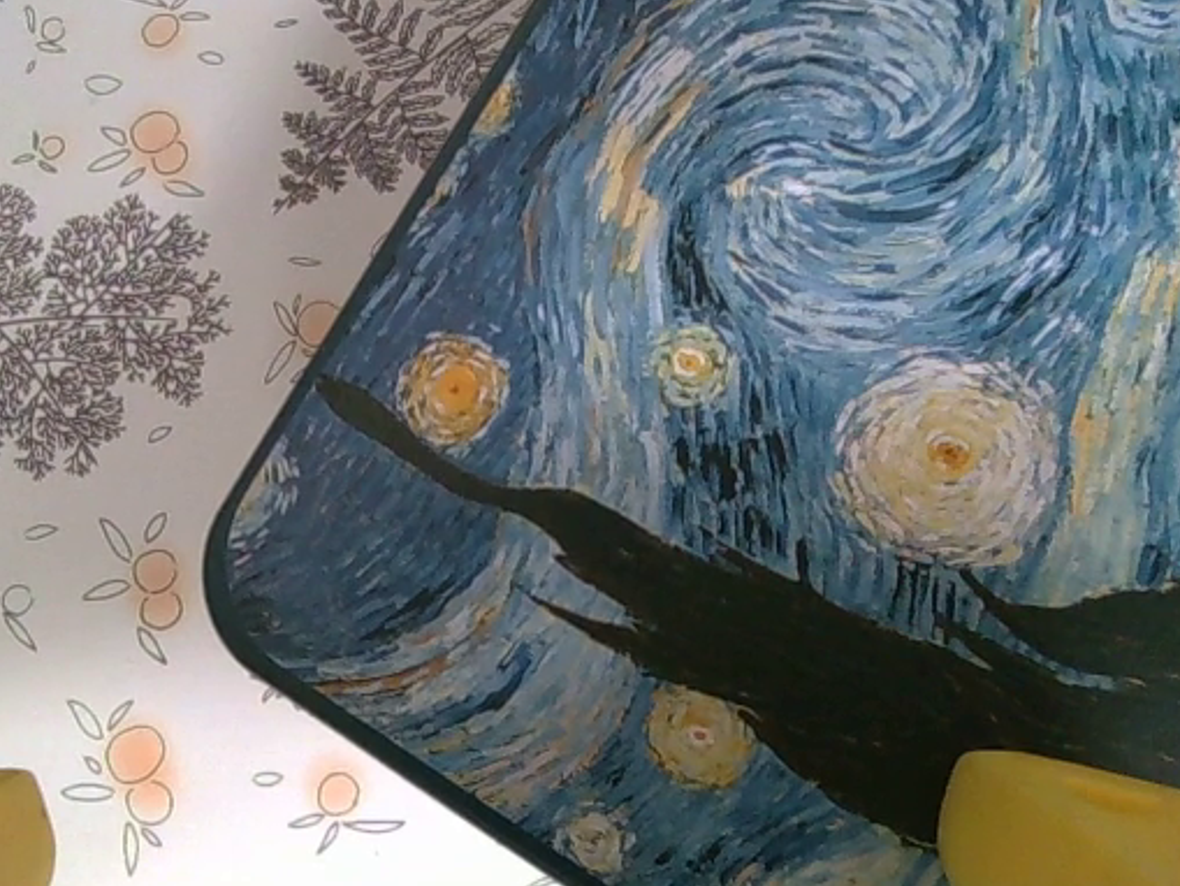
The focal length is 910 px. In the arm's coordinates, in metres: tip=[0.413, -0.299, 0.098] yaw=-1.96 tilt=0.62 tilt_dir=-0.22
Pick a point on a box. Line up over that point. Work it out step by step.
Box: pixel (775, 381)
Spot straight below the gripper: (503, 794)
Offset right in the image ~ 0.032 m
Offset up in the image ~ 0.044 m
Image right, in the arm's axes = (cos(yaw), sin(yaw)) = (cos(-1.96), sin(-1.96)) = (-0.379, -0.925)
Image up, in the arm's axes = (-sin(yaw), cos(yaw)) = (0.925, -0.379)
Move = offset right * image right + offset up * image up = 0.032 * (-0.379, -0.925) + 0.044 * (0.925, -0.379) = (0.029, -0.046) m
New position = tip + move = (0.413, -0.299) + (0.029, -0.046) = (0.442, -0.345) m
Length of the move = sqrt(0.029**2 + (-0.046)**2) = 0.054 m
Lined up already (within 0.02 m)? 0.054 >= 0.02, so no
